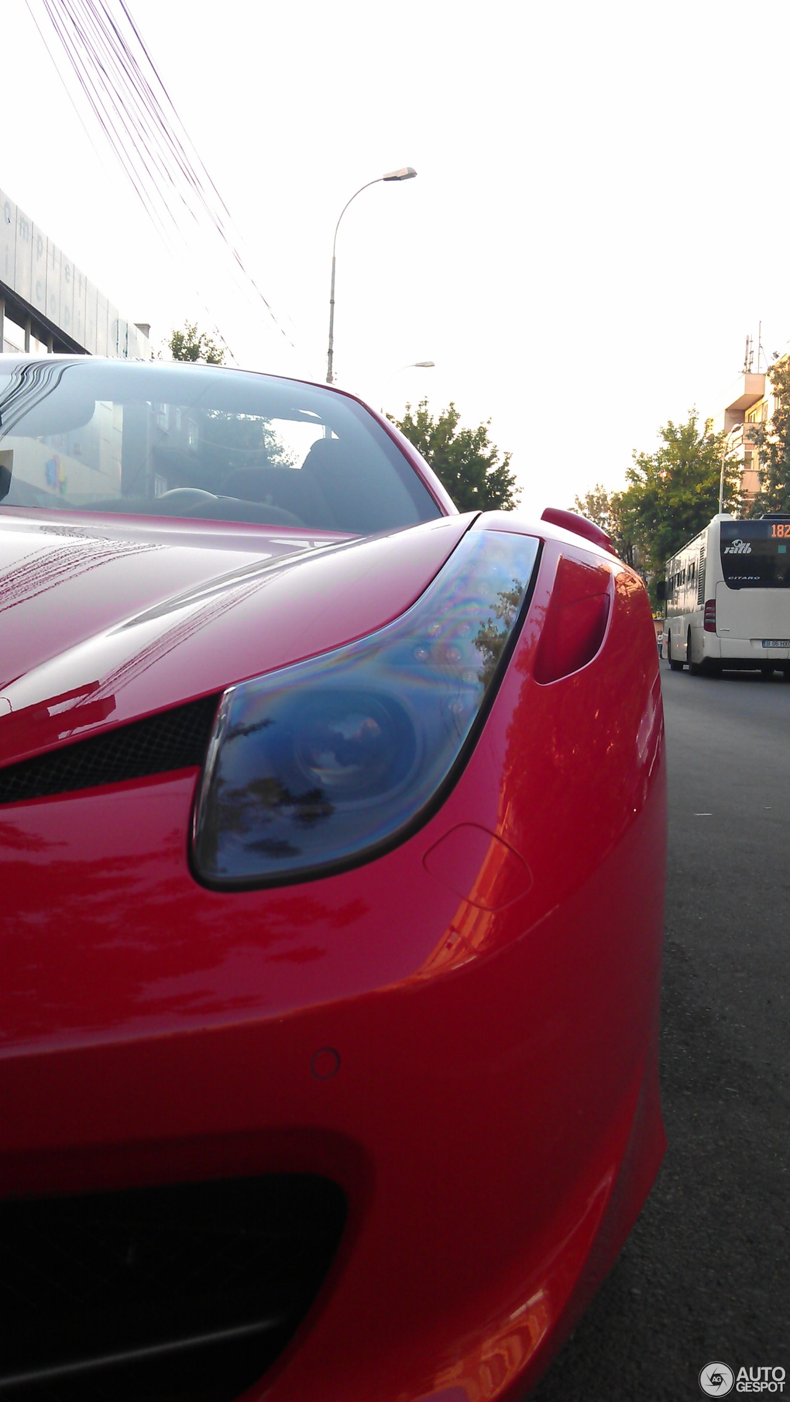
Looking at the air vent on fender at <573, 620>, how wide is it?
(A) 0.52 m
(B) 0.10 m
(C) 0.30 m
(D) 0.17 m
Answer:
(B)
